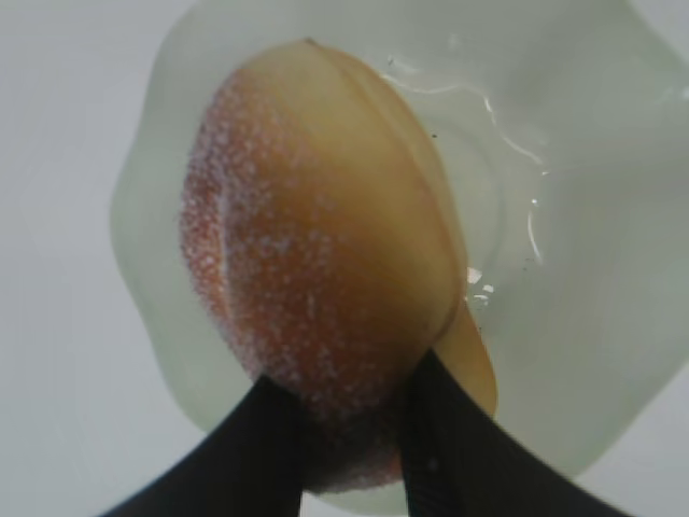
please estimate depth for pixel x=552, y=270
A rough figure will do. Looks like 24 cm.
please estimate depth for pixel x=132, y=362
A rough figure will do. Looks like 27 cm.
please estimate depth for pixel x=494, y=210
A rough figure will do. Looks like 24 cm.
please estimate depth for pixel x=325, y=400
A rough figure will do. Looks like 9 cm.
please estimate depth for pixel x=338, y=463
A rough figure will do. Looks like 10 cm.
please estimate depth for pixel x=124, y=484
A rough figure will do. Looks like 27 cm.
